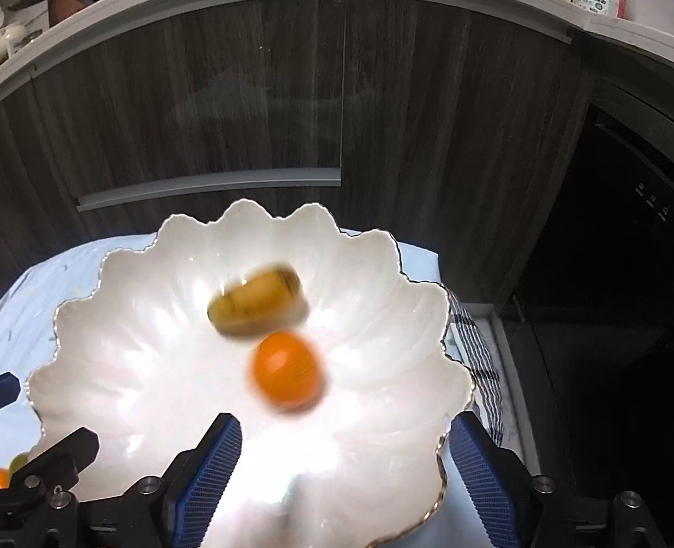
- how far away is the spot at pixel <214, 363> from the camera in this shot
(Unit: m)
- Close to 0.232 meters.
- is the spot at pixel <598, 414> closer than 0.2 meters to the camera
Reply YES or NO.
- NO
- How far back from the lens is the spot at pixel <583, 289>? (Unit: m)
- Approximately 0.448 meters.
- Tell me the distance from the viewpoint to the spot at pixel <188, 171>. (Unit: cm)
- I'd estimate 55.7 centimeters.
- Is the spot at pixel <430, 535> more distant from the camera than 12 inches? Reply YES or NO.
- NO
